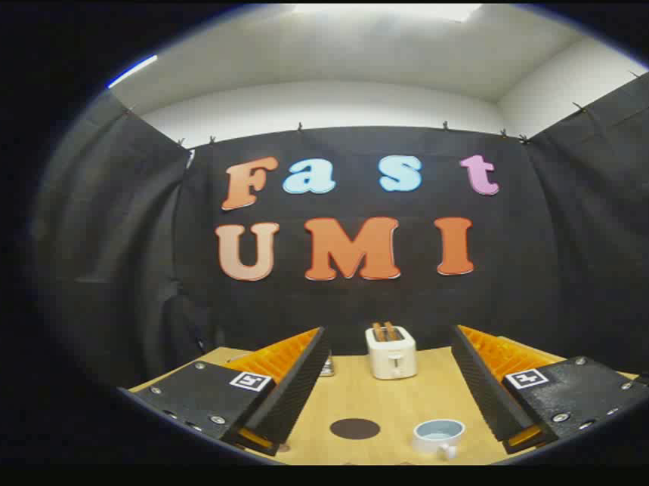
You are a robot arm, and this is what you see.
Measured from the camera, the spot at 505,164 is 94.1 cm away.
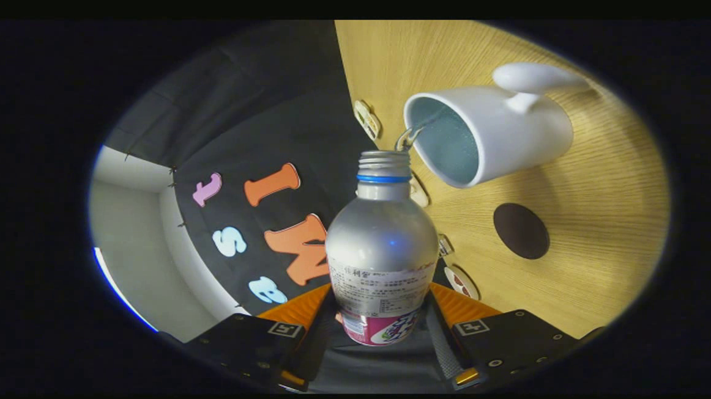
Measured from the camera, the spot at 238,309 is 105.3 cm away.
